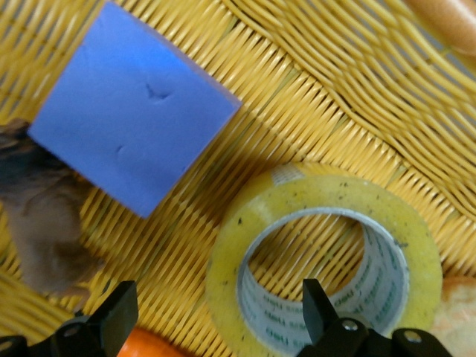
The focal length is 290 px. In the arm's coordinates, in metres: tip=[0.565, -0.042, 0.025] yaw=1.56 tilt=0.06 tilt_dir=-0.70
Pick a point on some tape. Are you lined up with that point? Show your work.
Tape: at (394, 290)
Spot straight below the gripper: (220, 284)
Gap right in the image ~ 0.087 m
Gap up in the image ~ 0.009 m, after correcting for the viewing angle (in raw pixels, the point is below the landing spot)
Image right, in the arm's axes = (cos(yaw), sin(yaw)) = (cos(1.56), sin(1.56)) = (0.011, 1.000)
Image up, in the arm's axes = (-sin(yaw), cos(yaw)) = (-1.000, 0.011)
Move = gap right * image right + gap up * image up = 0.087 * (0.011, 1.000) + 0.009 * (-1.000, 0.011) = (-0.008, 0.087) m
Goal = tip + move = (0.565, -0.042) + (-0.008, 0.087) = (0.557, 0.045) m
Length of the move = sqrt((-0.008)**2 + 0.087**2) = 0.087 m
Lined up (within 0.02 m)? 0.087 >= 0.02, so no
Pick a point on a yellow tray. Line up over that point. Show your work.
Yellow tray: at (344, 85)
Spot straight below the gripper: (220, 284)
Gap right in the image ~ 0.066 m
Gap up in the image ~ 0.109 m
Image right, in the arm's axes = (cos(yaw), sin(yaw)) = (cos(1.56), sin(1.56)) = (0.011, 1.000)
Image up, in the arm's axes = (-sin(yaw), cos(yaw)) = (-1.000, 0.011)
Move = gap right * image right + gap up * image up = 0.066 * (0.011, 1.000) + 0.109 * (-1.000, 0.011) = (-0.108, 0.067) m
Goal = tip + move = (0.565, -0.042) + (-0.108, 0.067) = (0.457, 0.025) m
Length of the move = sqrt((-0.108)**2 + 0.067**2) = 0.127 m
Lined up to begin with (within 0.02 m)? 0.127 >= 0.02, so no
